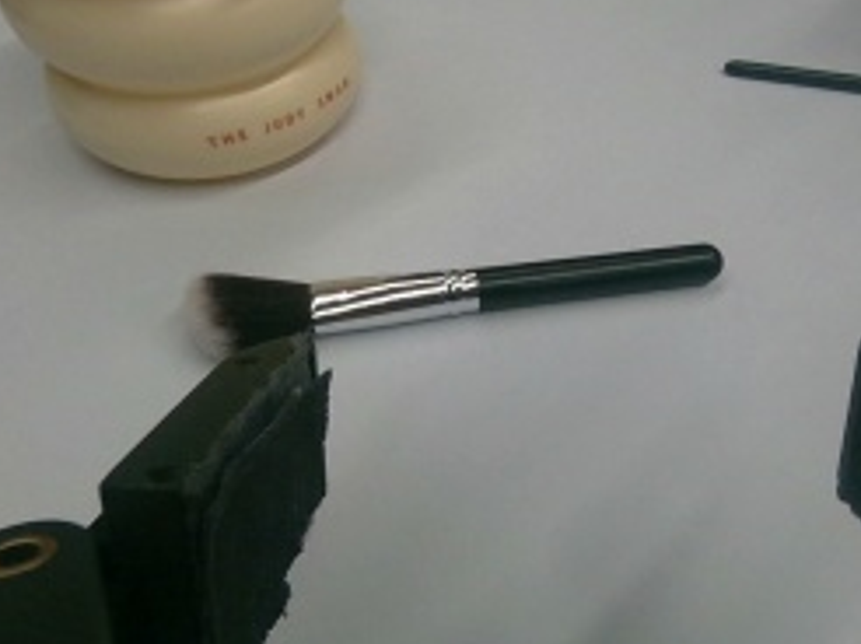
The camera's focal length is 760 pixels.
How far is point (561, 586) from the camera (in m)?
0.172
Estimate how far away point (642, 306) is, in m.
0.227
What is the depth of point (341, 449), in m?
0.192
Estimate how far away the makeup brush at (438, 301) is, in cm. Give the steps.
Physical span ~ 14.5 cm
Opposite edges: (190, 316), (696, 286)
Apparent span = sqrt((696 - 190)**2 + (316 - 286)**2) = 507 px
Distance = focal length * physical span / apparent span = 760 * 14.5 / 507 = 21.7 cm
